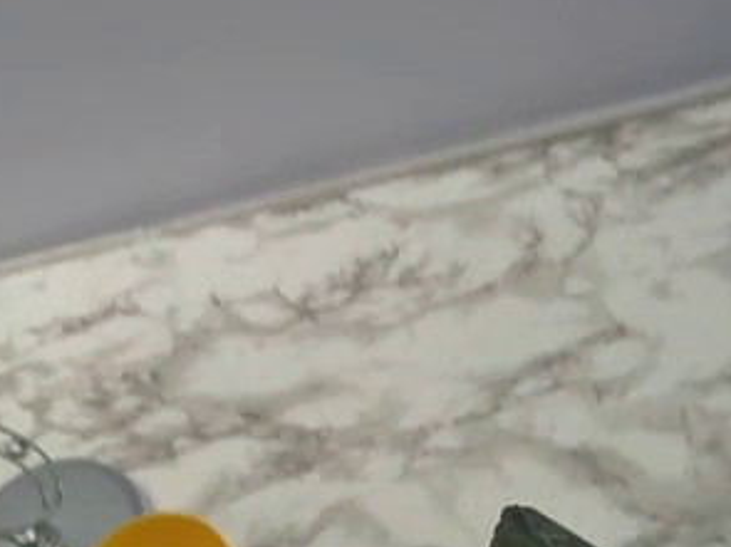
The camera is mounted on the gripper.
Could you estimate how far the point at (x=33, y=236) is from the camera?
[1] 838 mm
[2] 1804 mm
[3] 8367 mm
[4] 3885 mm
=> [1]
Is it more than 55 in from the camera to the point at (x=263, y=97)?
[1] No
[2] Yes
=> [1]
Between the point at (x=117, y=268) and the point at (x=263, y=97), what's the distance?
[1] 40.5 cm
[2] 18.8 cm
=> [2]
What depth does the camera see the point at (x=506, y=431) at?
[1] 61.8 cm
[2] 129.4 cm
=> [1]
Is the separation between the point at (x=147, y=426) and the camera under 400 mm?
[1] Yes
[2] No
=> [2]
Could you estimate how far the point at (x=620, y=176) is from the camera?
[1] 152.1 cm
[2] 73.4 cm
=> [2]
